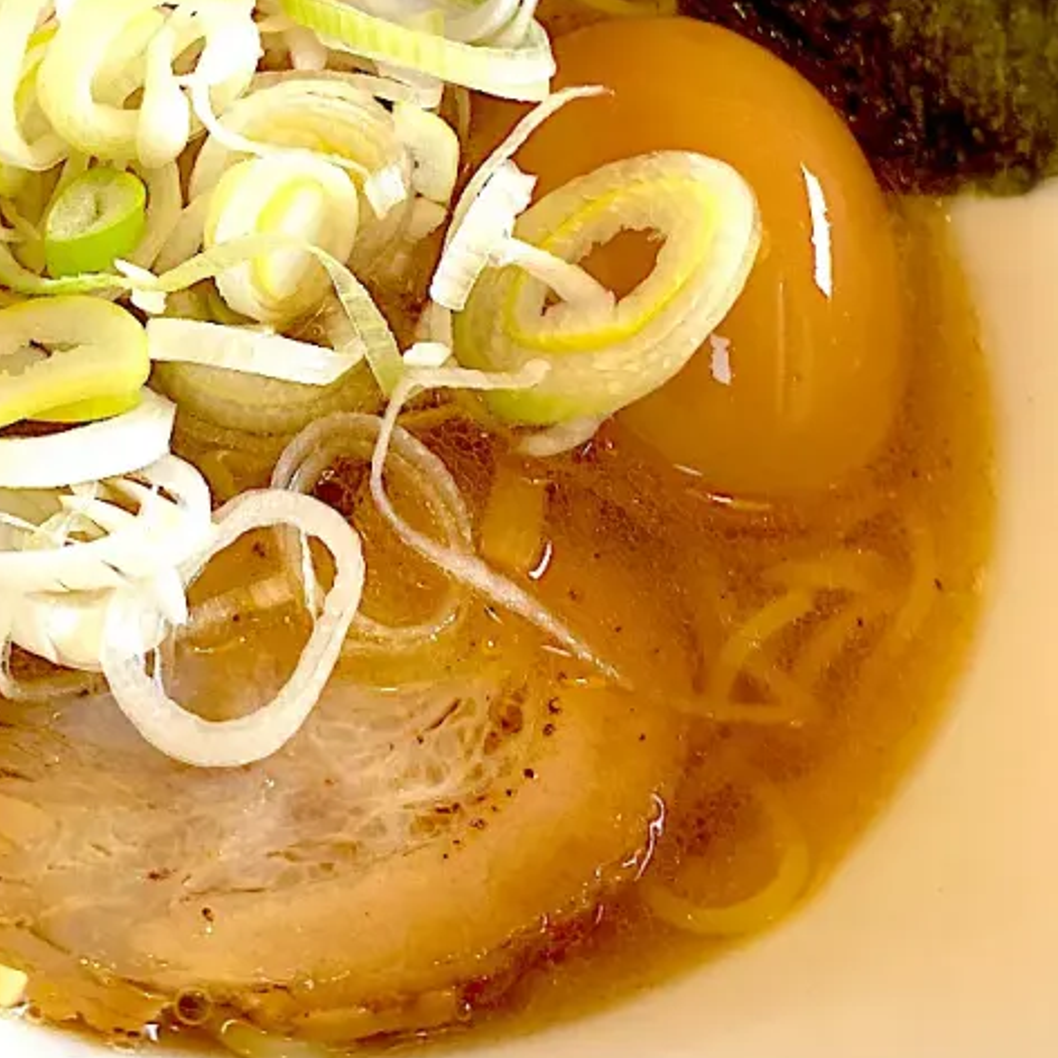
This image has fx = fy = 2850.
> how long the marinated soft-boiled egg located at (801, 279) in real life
Roughly 5.0 cm.
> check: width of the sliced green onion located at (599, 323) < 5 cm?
yep
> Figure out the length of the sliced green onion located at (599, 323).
I'd put the sliced green onion located at (599, 323) at 3.3 cm.
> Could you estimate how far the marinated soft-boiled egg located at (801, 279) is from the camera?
It's about 28.7 cm away.
